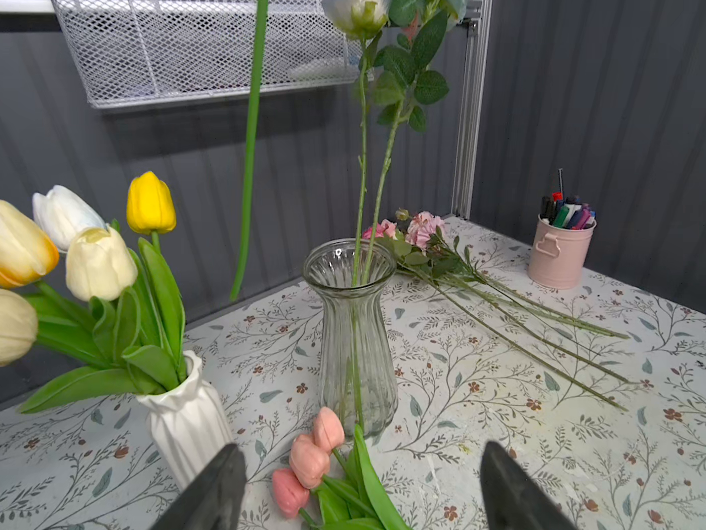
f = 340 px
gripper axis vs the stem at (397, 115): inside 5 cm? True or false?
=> false
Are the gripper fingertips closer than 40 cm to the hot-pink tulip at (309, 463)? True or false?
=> true
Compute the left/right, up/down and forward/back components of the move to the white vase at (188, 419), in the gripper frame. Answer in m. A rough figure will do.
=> left: 0.14 m; down: 0.14 m; forward: 0.13 m
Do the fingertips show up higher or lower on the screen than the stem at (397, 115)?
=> lower
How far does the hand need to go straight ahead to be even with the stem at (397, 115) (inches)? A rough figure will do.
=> 13 in
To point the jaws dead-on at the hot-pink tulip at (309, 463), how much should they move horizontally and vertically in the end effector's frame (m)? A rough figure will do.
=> left: 0.05 m; down: 0.22 m
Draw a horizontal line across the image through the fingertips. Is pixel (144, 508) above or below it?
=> below
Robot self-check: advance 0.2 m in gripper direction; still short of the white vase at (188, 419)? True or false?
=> false
